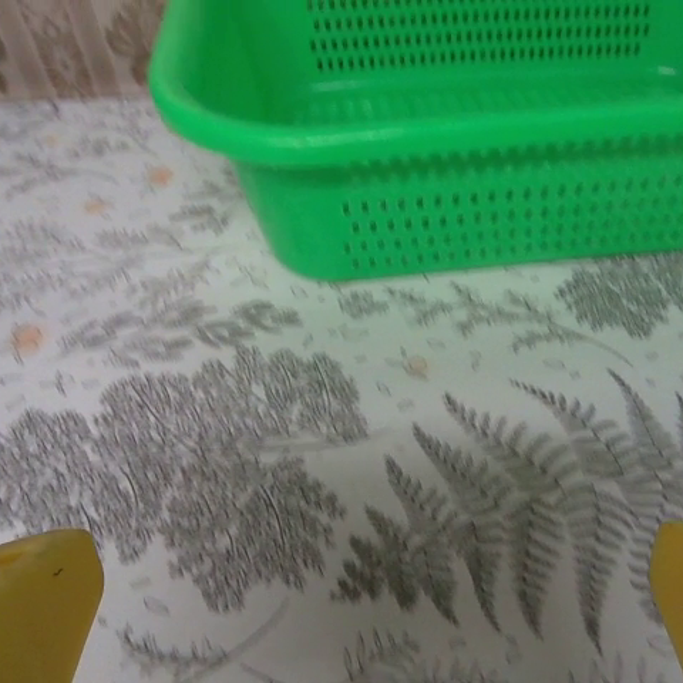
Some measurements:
Where is the green basket at (508, 228) left-right relative to the gripper fingers, and how far? Reply in plain English.

Probably 61 millimetres right.

Point the gripper at the green basket at (508, 228): going by the camera picture, up or down? Reply in plain English.

Up in the wrist-cam view.

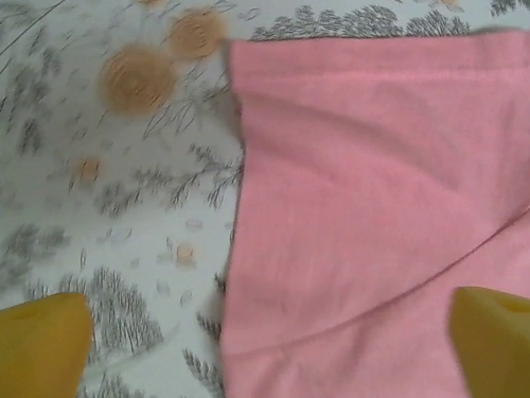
Where is the pink cloth at (394, 221) left-right relative to the gripper fingers, and how far? Reply in plain English.

Probably 66 millimetres right.

